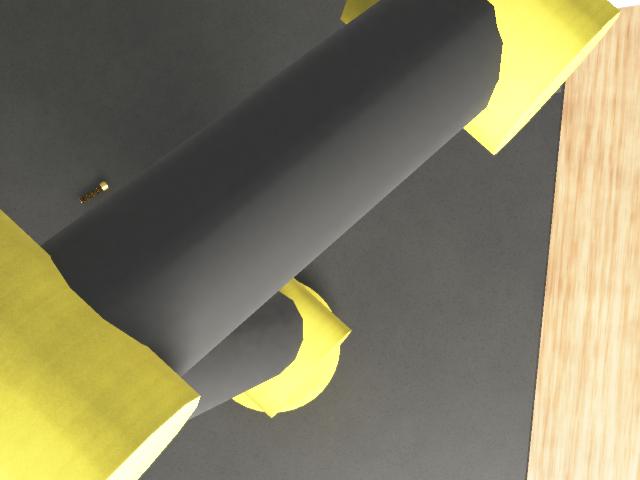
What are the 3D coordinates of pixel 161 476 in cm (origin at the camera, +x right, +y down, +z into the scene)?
(-14.0, 20.9, 125.6)

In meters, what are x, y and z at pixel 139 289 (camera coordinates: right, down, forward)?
(-0.061, 0.017, 0.484)

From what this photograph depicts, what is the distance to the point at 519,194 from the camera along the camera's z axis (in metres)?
1.289

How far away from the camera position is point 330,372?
4.050ft

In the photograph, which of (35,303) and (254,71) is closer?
(35,303)

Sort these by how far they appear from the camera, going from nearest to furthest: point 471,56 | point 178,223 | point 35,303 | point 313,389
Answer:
point 35,303
point 178,223
point 471,56
point 313,389

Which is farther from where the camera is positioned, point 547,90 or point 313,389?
point 313,389

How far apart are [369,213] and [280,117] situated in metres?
0.738

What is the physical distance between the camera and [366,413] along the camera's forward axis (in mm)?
1263

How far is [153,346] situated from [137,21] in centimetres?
86.9

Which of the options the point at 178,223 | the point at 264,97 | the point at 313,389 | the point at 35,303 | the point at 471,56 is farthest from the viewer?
the point at 313,389

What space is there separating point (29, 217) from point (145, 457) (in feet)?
2.744

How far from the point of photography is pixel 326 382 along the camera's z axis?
123.5cm

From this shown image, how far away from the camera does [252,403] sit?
1.230 m

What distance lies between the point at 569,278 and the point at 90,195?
0.903 meters

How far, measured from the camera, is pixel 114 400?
0.445m

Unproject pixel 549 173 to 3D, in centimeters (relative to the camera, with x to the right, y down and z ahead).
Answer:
(20.8, -6.0, 129.2)

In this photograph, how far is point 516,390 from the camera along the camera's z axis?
1265mm

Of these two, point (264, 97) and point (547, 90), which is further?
point (547, 90)

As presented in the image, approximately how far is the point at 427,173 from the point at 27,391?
88.1cm

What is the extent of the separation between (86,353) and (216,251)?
0.074m

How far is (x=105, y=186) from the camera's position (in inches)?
50.52

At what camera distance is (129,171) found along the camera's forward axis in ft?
4.245
